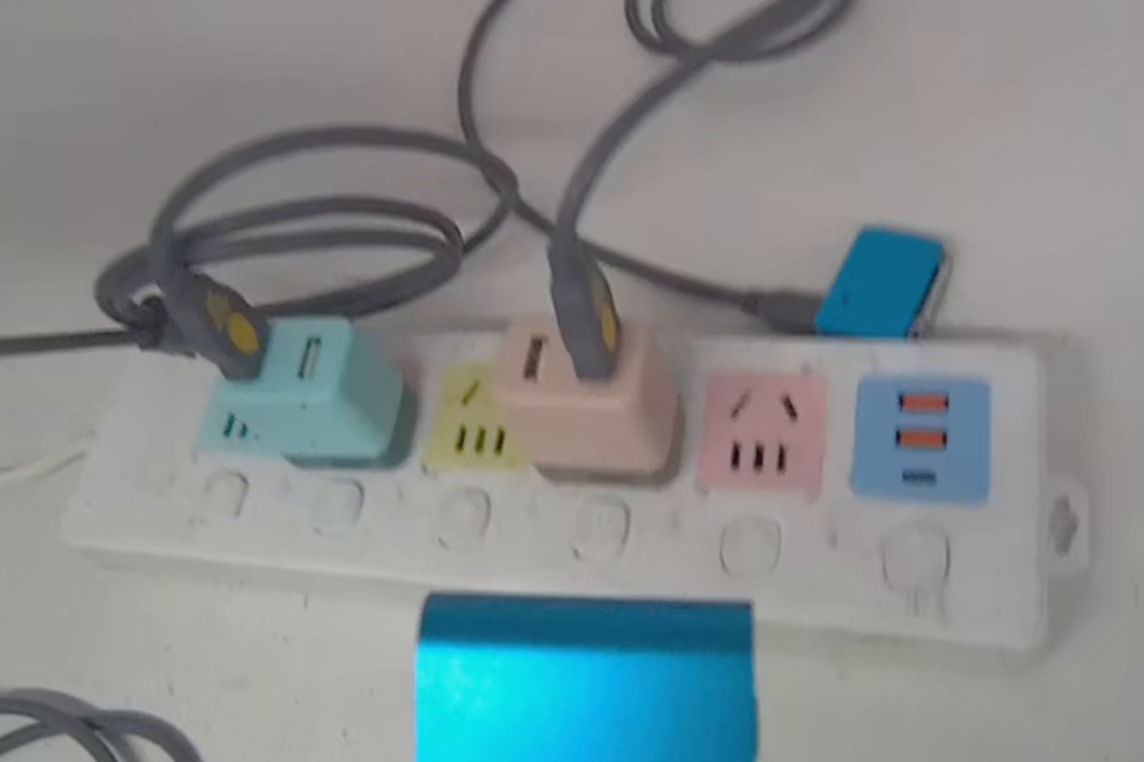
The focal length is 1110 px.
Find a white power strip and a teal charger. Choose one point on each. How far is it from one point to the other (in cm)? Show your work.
White power strip: pixel (941, 570), depth ≈ 27.9 cm
Teal charger: pixel (323, 405), depth ≈ 31.2 cm
Difference across the image ≈ 16.4 cm
Depth difference = 31.2 - 27.9 = 3.3 cm
Straight-line distance = √(difference across the image² + depth difference²) = √(16.4² + 3.3²) = 16.7 cm
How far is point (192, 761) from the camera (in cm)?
33.2
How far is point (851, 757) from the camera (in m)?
0.286
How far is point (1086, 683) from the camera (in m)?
0.280
